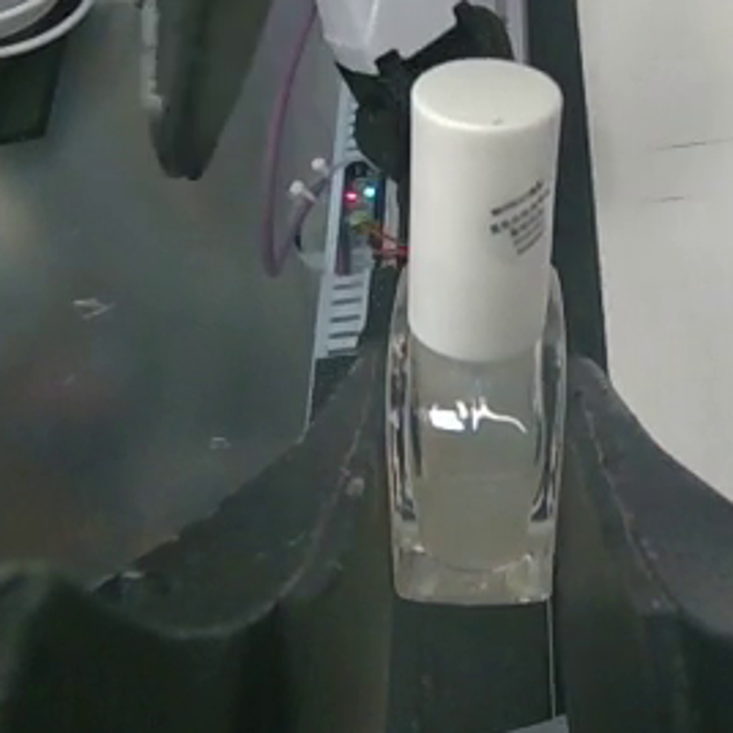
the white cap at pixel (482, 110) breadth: 1.5 centimeters.
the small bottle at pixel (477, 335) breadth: 2.0 centimeters.
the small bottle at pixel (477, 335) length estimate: 6.4 centimeters.
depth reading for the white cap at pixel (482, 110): 10.5 centimeters.
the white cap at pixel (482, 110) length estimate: 3.2 centimeters.
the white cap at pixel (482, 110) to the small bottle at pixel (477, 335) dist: 2.5 centimeters.
